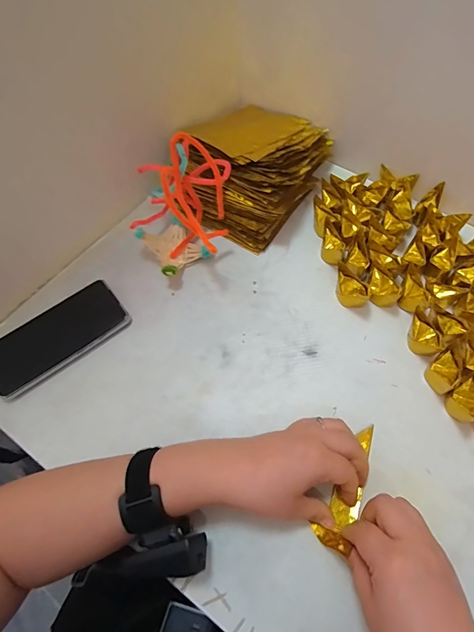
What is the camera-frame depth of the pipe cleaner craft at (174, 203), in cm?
47.8
